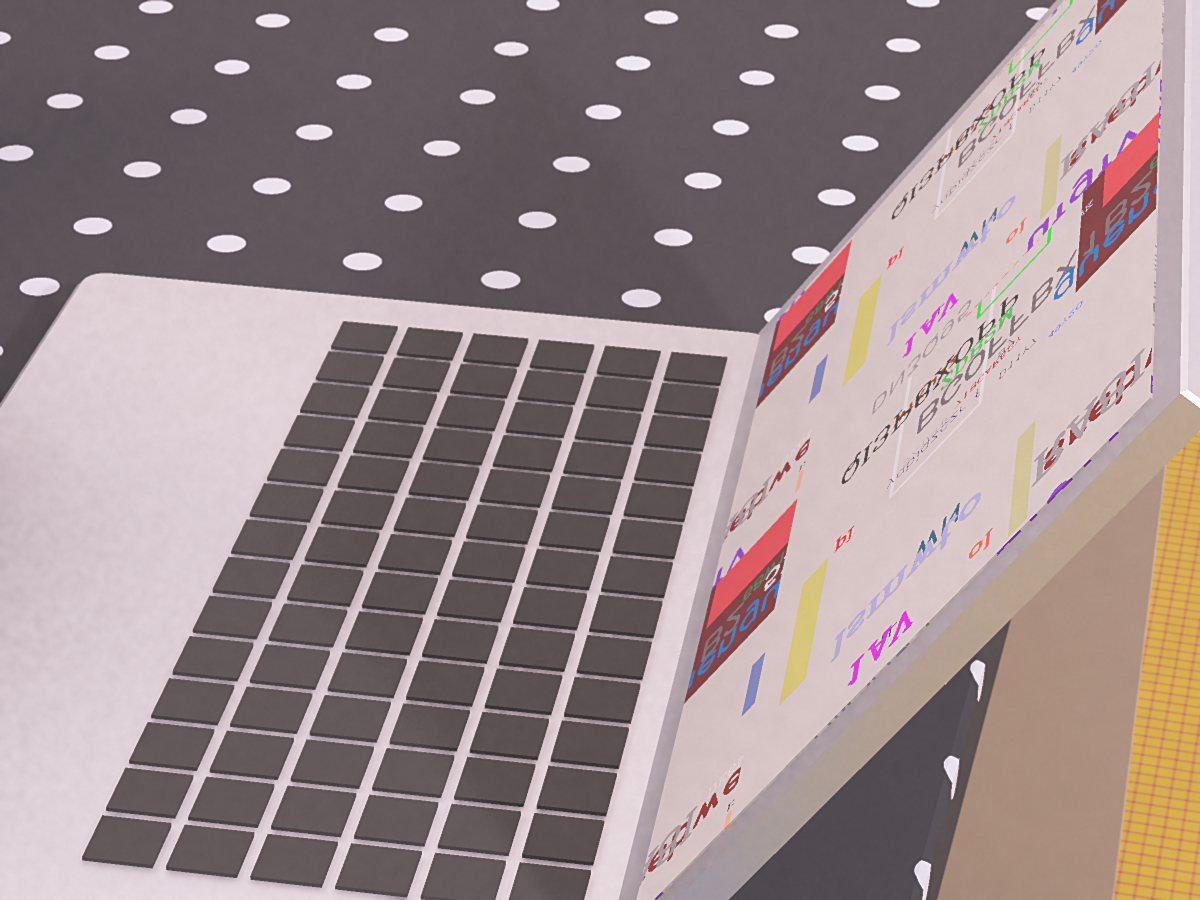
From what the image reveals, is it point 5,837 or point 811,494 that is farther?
point 811,494

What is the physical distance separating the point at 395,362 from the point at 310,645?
5.76 inches

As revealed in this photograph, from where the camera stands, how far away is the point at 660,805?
75.9cm

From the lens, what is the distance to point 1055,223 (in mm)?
778

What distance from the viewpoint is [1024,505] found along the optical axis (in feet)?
2.193

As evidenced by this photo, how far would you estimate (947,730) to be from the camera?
2.708 ft

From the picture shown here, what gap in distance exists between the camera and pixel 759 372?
0.948 meters

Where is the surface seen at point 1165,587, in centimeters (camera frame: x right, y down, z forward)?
(35.5, 8.6, 214.2)

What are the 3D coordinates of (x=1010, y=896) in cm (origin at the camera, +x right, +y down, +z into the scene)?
(21.5, 23.4, 178.6)

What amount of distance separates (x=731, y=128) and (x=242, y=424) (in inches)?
10.68

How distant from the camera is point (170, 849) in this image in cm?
75.5

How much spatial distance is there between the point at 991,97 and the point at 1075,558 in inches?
31.28

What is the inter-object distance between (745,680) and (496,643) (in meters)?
0.090

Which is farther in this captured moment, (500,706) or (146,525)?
(146,525)

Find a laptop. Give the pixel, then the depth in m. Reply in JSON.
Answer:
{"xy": [582, 527], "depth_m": 0.880}

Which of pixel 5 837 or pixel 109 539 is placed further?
pixel 109 539

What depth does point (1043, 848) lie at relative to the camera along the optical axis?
1.767m

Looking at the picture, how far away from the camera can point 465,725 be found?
0.800 meters
